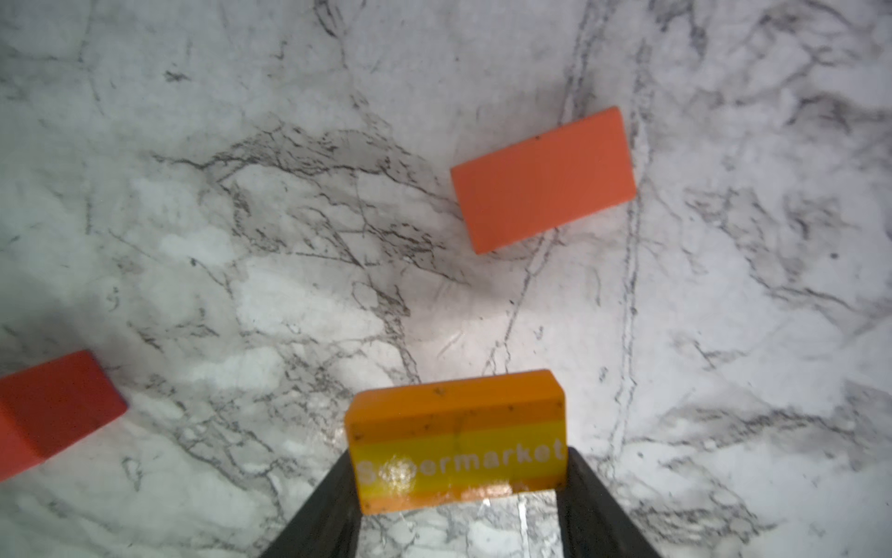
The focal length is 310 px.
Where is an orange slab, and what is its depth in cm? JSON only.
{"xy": [542, 178], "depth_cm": 10.8}
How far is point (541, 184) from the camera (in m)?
0.11
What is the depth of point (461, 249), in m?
0.13
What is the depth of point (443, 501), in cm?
8.4
